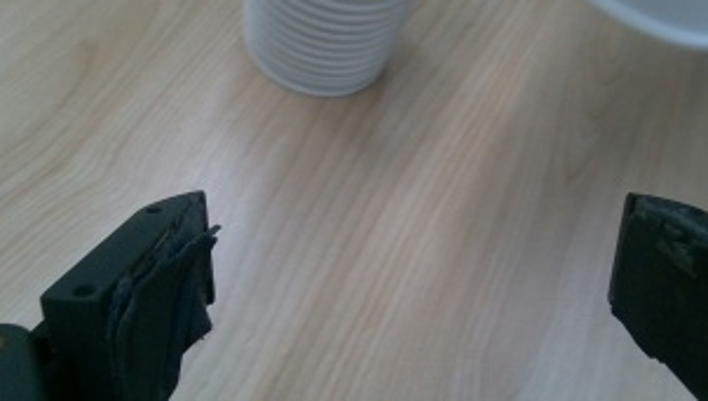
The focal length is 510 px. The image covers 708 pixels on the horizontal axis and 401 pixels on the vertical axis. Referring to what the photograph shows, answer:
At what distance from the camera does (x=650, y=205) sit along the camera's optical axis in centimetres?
8.0

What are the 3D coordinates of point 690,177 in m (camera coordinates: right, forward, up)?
(0.185, 0.275, 0.013)

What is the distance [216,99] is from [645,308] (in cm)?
19.4

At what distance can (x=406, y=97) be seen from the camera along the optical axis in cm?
25.4

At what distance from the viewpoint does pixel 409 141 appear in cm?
24.2

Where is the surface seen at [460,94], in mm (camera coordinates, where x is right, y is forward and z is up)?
(55, 262, 54)

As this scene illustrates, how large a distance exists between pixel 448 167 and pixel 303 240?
0.261ft

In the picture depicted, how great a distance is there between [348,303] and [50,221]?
11.6cm

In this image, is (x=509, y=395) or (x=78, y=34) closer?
(x=509, y=395)

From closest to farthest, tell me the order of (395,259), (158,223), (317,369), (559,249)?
1. (158,223)
2. (317,369)
3. (395,259)
4. (559,249)

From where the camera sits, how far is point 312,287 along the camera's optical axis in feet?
0.658

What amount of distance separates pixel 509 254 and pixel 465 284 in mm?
28

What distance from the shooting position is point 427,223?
22.5 centimetres

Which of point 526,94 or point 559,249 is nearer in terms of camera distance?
point 559,249

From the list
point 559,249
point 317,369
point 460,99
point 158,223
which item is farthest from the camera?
point 460,99

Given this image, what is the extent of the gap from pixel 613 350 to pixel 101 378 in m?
0.216

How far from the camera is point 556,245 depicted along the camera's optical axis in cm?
23.5

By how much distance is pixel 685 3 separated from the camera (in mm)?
139

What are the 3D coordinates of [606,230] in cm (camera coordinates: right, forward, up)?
(12.3, 24.6, -1.5)

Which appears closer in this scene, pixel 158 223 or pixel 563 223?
pixel 158 223

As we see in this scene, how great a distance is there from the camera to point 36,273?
0.591ft

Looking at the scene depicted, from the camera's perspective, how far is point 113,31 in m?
0.232

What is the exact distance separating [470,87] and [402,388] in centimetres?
15.6
